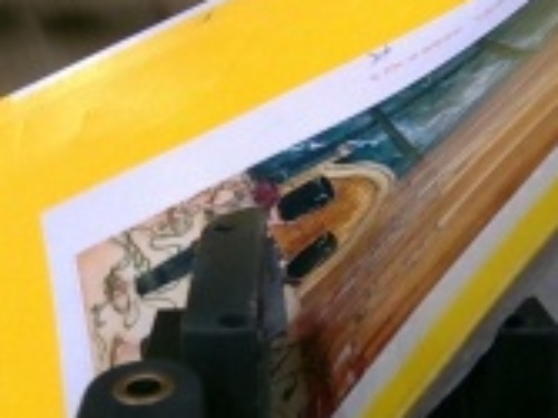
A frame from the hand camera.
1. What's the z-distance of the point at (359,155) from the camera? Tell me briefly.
In this image, the depth of the point at (359,155) is roughly 0.13 metres.
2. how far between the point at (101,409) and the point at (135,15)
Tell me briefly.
Going straight from the point at (101,409) to the point at (135,15) covers 0.29 metres.
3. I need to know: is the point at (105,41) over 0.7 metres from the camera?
No
